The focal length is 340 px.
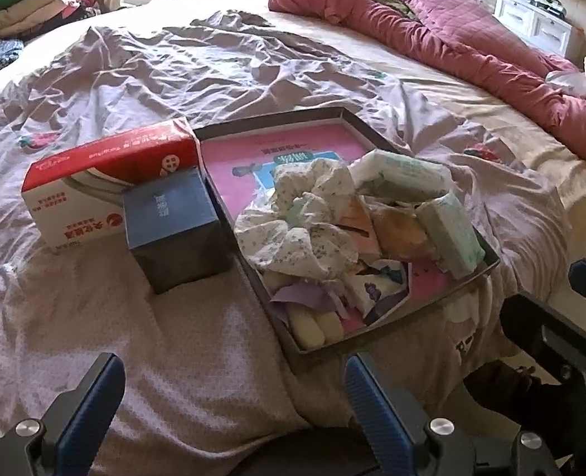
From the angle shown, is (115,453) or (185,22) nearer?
(115,453)

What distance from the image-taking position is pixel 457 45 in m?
0.73

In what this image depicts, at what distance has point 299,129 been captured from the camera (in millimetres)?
452

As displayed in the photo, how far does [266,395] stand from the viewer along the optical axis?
222mm

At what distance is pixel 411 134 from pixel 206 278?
382 millimetres

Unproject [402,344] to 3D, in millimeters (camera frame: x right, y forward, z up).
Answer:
(97, 275, -88)

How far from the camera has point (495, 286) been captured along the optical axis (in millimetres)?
323

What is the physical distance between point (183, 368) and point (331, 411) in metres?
0.12

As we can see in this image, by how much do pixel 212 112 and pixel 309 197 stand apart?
32.3cm

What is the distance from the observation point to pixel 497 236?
369mm

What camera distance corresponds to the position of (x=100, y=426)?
0.08 m

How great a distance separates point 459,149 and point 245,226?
406mm

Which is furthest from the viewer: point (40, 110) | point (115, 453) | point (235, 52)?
point (235, 52)

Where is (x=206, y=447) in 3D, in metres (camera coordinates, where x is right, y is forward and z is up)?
(-0.054, 0.196, -0.142)

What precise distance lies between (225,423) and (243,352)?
0.06 metres

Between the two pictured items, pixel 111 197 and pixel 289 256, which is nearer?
pixel 289 256

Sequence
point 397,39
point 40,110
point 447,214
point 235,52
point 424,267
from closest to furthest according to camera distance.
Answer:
1. point 447,214
2. point 424,267
3. point 40,110
4. point 235,52
5. point 397,39

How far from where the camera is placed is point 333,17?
99.9 centimetres

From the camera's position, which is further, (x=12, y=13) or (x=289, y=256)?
(x=12, y=13)

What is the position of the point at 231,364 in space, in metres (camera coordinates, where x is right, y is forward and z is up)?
(-0.043, 0.234, -0.092)

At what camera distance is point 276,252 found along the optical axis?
0.752 feet

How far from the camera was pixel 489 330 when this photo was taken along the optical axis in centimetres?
31.7

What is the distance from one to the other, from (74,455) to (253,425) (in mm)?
174
